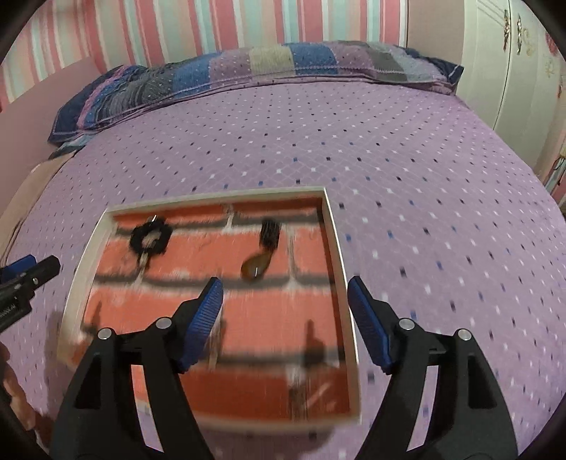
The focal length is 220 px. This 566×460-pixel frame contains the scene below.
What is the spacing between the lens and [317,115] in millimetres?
456

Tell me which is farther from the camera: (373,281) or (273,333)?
(373,281)

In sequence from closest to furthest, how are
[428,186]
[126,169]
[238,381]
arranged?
[238,381]
[428,186]
[126,169]

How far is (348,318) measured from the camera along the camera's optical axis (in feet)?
0.517

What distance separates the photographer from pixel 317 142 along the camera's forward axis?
0.375 m

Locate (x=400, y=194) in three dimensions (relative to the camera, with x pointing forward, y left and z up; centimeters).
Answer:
(27.9, -16.9, 4.4)

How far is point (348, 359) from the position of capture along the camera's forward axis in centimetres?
14.8

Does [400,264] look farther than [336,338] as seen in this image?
Yes

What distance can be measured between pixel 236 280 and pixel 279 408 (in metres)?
0.135

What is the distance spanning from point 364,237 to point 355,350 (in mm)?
137

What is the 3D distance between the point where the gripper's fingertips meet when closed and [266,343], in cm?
8.5

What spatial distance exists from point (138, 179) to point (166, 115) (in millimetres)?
392

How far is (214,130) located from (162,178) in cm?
17.8

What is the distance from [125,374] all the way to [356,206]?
28.3 cm

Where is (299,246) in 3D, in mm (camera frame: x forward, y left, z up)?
(241, -18, -23)

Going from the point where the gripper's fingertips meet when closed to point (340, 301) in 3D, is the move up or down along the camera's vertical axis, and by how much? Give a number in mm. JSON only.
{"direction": "down", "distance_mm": 33}

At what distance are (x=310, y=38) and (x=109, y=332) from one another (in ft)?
5.033

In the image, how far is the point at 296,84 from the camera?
0.664 m

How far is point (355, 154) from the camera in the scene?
0.346 m

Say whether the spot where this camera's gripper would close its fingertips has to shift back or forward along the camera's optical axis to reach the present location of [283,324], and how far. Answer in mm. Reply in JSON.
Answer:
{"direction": "forward", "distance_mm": 57}

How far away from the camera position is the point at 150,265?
0.233 meters

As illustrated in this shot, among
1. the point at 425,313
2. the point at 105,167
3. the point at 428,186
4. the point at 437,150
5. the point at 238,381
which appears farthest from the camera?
the point at 105,167

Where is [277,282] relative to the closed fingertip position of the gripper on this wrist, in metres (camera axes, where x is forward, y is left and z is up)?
(0.085, 0.006, -0.021)

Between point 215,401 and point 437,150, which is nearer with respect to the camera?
point 215,401

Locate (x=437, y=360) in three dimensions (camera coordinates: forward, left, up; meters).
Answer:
(0.057, -0.062, -0.054)

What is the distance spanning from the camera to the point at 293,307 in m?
0.197

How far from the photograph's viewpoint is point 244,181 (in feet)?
1.038
